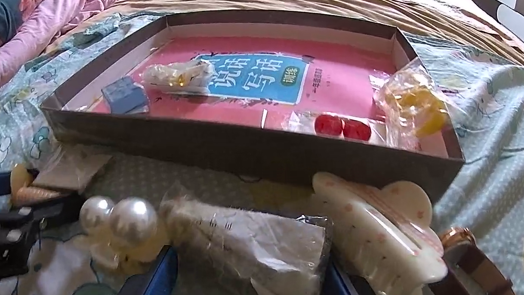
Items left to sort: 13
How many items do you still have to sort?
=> 13 items
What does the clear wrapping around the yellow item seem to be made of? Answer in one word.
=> Plastic
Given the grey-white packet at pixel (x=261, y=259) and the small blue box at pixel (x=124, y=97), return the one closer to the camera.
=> the grey-white packet
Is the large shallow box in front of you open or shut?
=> The large shallow box is open.
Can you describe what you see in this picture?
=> A shallow open box holding a pink booklet and several small items sits on patterned bedding, with hair accessories and wrapped packets in front of it.
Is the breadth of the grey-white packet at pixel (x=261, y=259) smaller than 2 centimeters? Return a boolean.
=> false
